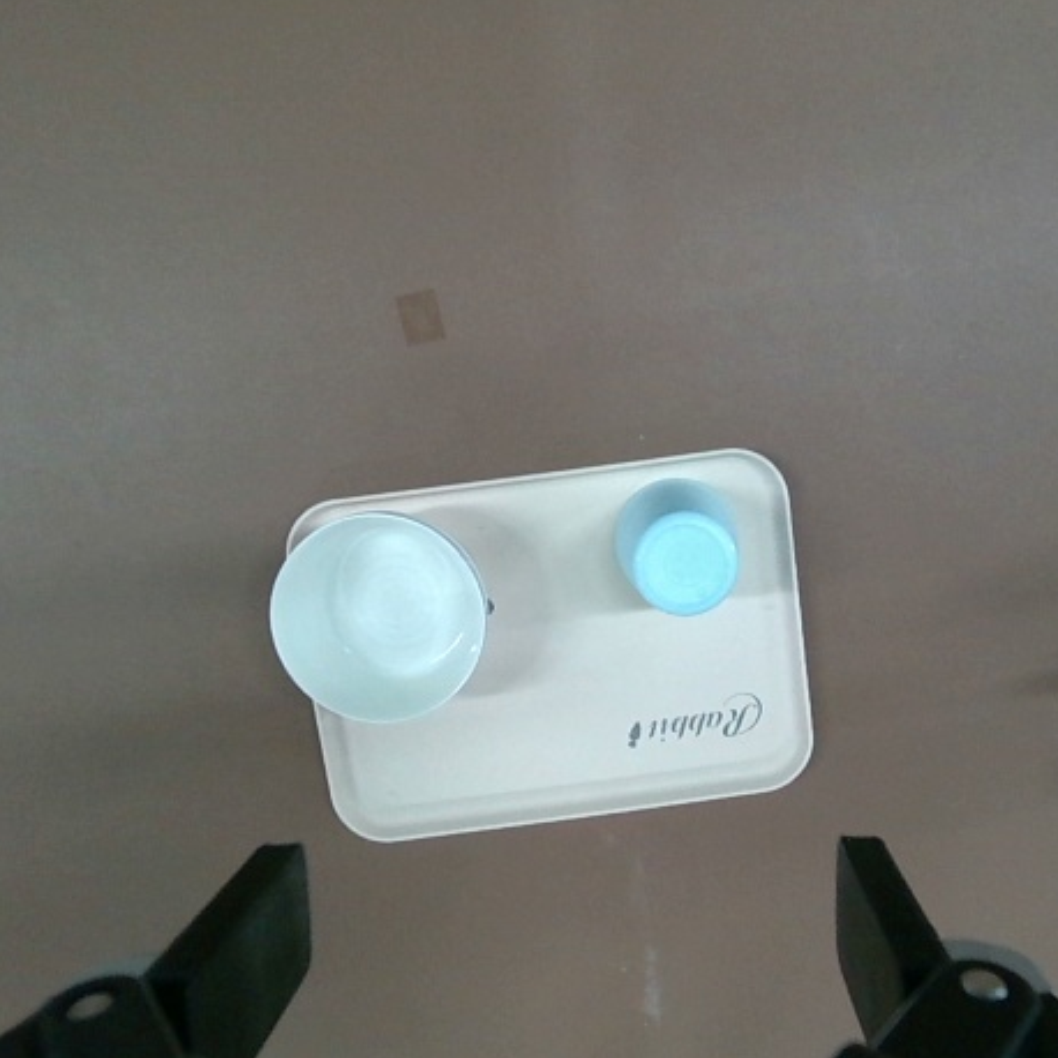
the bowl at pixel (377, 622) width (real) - 4.6 inches
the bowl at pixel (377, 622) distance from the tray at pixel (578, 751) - 5.9 inches
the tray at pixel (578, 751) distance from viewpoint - 22.6 inches
